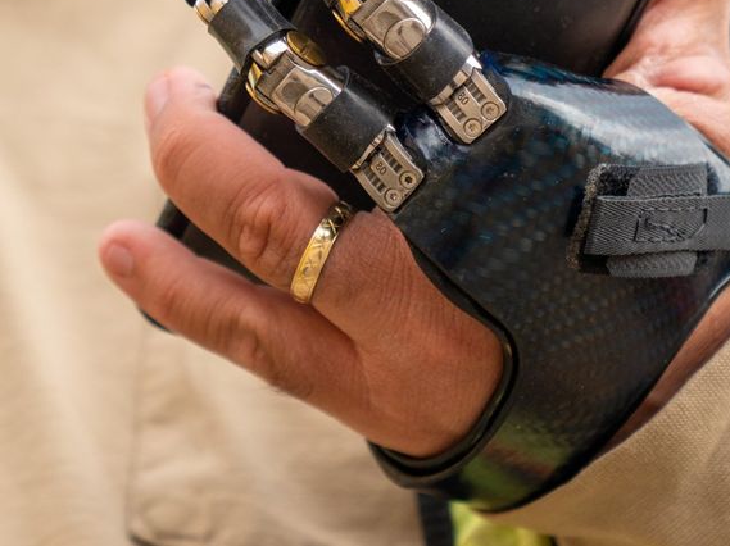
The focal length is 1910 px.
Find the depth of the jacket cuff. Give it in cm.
47.1 cm
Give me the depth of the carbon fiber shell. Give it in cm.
43.8 cm
